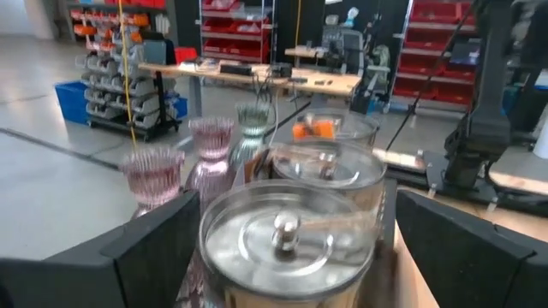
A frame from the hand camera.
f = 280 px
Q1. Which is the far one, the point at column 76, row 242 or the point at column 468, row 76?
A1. The point at column 468, row 76 is more distant.

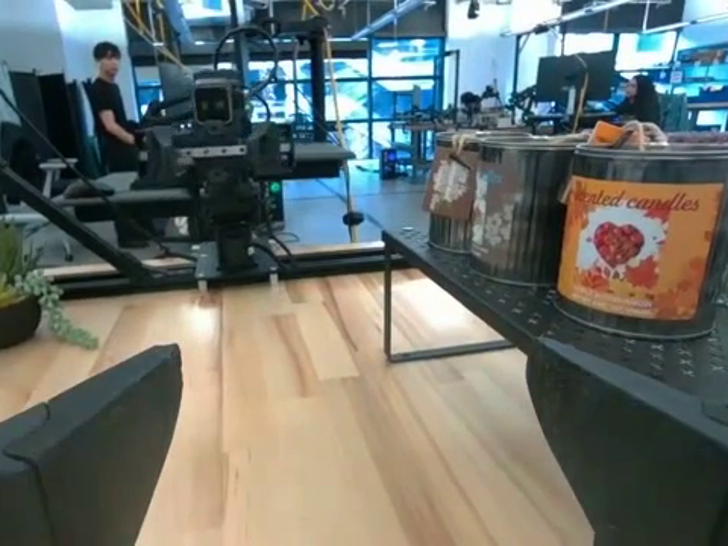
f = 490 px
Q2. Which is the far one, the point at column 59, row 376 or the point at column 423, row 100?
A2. The point at column 423, row 100 is more distant.

